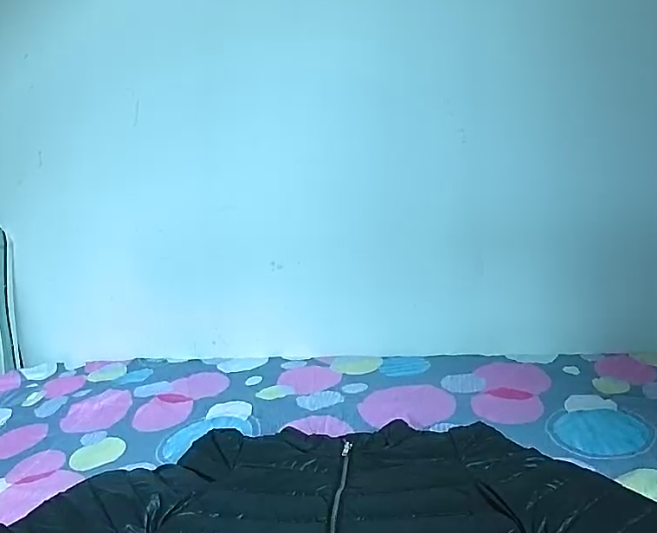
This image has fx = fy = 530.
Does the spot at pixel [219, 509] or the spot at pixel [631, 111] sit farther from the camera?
The spot at pixel [631, 111].
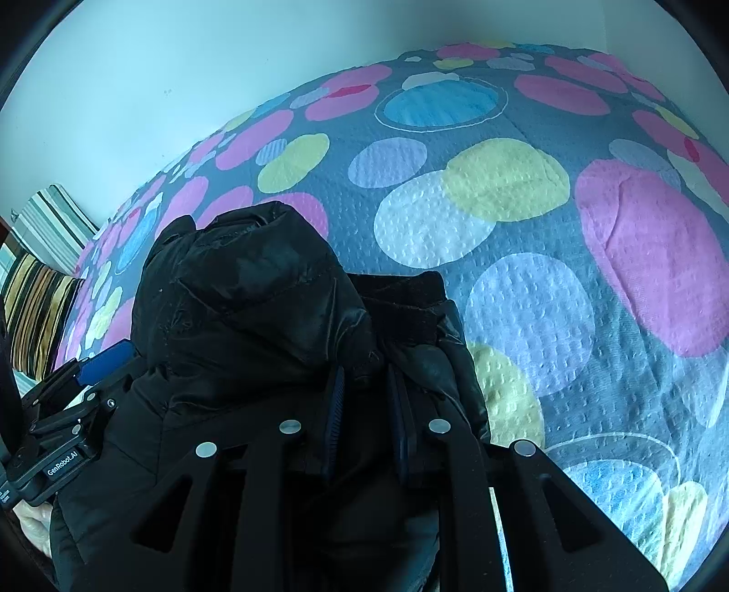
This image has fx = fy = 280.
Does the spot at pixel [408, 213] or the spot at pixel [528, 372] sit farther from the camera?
The spot at pixel [408, 213].
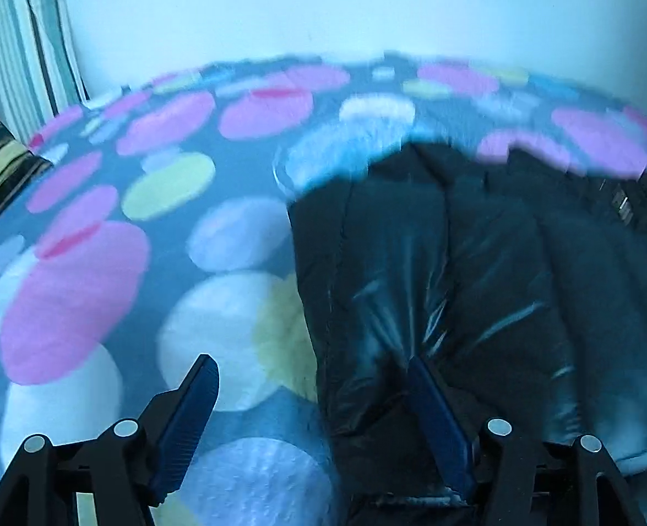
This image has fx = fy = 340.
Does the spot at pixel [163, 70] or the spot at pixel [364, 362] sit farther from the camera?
The spot at pixel [163, 70].
